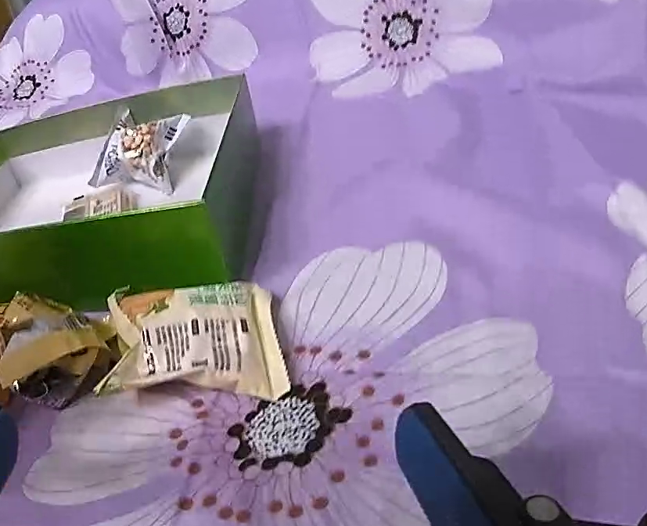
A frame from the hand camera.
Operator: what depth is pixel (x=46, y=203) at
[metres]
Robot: About 0.394 m
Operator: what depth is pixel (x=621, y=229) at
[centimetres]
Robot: About 28.2 cm
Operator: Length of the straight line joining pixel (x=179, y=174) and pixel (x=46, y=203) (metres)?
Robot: About 0.135 m
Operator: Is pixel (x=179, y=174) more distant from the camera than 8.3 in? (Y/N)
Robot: Y
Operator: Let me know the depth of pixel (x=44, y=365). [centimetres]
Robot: About 19.2 cm
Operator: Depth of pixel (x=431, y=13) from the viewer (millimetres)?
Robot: About 505 mm
